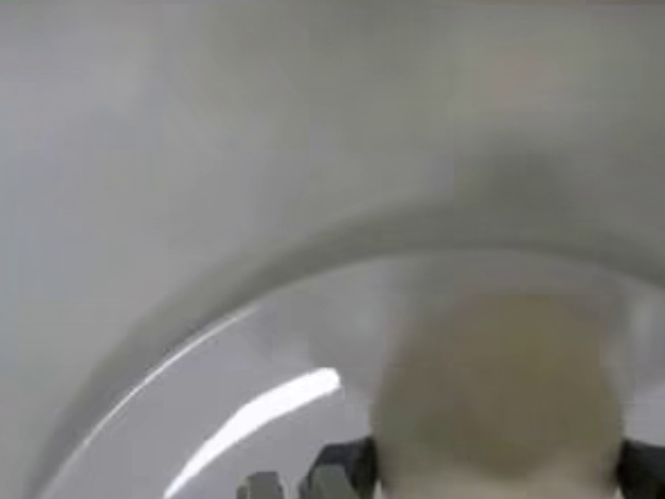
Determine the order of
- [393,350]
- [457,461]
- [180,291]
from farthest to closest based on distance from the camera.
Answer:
[180,291] > [393,350] > [457,461]

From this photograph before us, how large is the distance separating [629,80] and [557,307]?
0.318 ft

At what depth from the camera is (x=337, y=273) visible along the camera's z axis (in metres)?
0.251

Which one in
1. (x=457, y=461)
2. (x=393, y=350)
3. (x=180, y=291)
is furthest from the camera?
(x=180, y=291)

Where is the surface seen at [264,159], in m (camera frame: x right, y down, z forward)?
(-0.023, -0.033, 0.286)

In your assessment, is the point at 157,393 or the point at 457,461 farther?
the point at 157,393

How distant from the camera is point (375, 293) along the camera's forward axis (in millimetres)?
252

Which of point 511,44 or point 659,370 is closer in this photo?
point 659,370

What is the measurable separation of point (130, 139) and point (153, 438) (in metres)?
0.110

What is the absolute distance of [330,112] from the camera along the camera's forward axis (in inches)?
11.28

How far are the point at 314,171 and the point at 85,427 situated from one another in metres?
0.121

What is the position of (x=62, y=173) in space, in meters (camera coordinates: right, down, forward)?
(-0.096, -0.027, 0.295)

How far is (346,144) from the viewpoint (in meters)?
0.284

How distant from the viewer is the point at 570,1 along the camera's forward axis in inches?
11.13

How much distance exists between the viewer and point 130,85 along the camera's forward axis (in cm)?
29.8

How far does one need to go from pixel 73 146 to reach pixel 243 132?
0.203ft

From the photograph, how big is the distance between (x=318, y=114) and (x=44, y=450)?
0.153 meters

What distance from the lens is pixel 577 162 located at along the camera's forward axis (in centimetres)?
27.2

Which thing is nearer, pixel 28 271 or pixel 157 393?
pixel 157 393

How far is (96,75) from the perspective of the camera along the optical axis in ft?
0.984

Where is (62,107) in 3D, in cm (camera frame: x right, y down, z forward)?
(-9.7, -5.2, 29.9)

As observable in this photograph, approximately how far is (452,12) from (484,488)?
17.6cm

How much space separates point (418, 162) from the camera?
279mm
